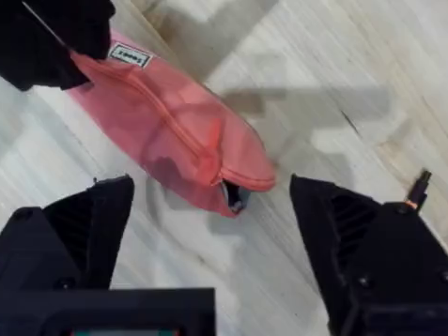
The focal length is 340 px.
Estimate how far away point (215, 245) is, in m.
0.373
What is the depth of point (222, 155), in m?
0.270
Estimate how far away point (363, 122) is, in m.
0.336
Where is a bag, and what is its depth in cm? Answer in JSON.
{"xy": [192, 143], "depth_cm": 26.9}
